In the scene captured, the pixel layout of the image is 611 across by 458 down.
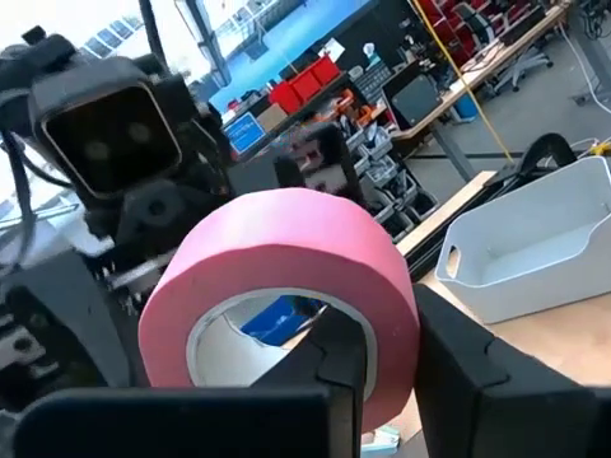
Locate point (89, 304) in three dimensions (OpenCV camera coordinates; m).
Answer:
(-0.077, 0.027, 0.154)

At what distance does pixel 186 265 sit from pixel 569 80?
13.512 ft

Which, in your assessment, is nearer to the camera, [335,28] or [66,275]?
[66,275]

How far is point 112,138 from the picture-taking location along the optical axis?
0.604 feet

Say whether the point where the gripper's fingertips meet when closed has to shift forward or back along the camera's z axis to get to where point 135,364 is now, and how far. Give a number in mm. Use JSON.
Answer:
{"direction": "forward", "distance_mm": 24}

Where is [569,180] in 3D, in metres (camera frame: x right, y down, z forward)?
(0.302, -0.056, 0.442)

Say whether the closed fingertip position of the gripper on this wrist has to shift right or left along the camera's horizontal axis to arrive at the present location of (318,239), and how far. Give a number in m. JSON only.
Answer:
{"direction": "left", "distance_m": 0.018}

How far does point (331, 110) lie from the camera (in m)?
2.272

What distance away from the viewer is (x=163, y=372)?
3.60 inches

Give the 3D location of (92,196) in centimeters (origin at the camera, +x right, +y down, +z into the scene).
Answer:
(-9.4, -1.4, 19.1)

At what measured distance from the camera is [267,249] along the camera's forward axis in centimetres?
7.8

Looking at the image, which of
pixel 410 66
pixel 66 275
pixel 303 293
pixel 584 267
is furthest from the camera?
pixel 410 66

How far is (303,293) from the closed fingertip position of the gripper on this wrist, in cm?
3.4

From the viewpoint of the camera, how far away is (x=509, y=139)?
316.3 centimetres

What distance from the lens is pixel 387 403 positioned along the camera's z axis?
0.090 m

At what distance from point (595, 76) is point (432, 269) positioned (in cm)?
283.1

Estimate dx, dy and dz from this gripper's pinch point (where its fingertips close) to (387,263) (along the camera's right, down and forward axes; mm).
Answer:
(-3, -12, -23)

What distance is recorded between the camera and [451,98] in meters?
2.166

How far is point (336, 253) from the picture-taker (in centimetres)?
7.7

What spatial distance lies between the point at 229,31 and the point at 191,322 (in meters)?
4.618

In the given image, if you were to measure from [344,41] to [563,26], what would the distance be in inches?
83.61

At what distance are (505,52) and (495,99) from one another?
245.3cm

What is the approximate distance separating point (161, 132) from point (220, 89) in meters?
4.386

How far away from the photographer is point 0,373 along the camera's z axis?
177mm

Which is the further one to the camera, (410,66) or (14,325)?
(410,66)

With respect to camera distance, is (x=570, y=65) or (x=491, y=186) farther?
(x=570, y=65)

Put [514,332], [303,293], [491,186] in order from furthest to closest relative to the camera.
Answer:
[491,186] > [514,332] > [303,293]
